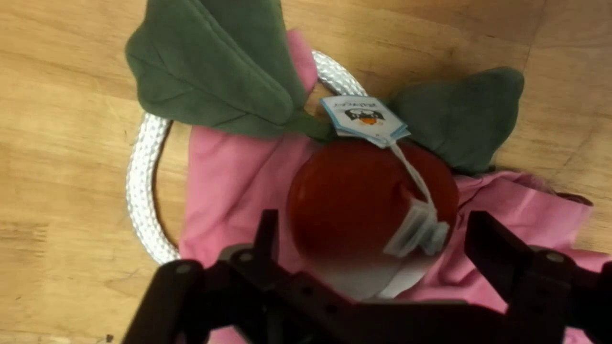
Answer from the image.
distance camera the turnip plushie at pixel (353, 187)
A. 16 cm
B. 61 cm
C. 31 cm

A. 16 cm

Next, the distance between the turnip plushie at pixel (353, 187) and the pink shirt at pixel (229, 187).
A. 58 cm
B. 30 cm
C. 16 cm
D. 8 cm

D. 8 cm

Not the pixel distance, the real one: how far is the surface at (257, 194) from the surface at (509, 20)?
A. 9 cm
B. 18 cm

B. 18 cm

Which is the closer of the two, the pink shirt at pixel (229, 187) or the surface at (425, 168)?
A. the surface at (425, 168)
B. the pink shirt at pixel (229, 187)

A. the surface at (425, 168)

